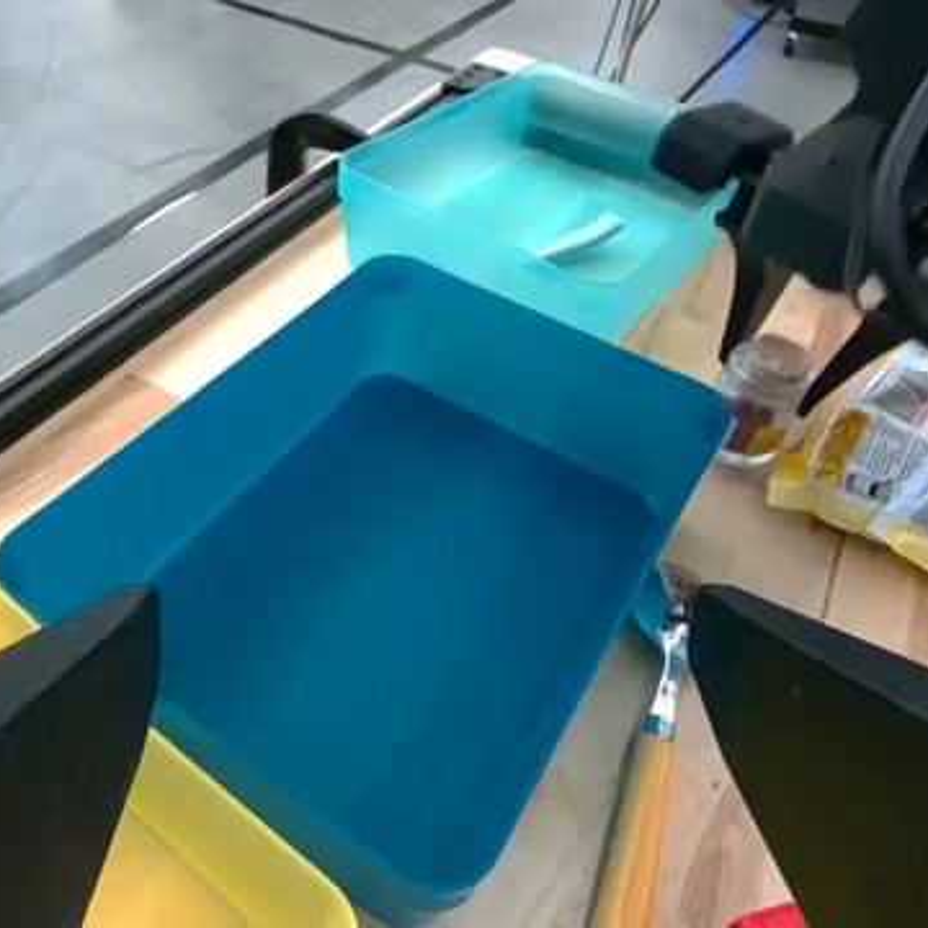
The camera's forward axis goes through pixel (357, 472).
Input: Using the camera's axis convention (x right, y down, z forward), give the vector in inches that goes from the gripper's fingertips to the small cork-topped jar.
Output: (7.1, -2.5, 11.0)
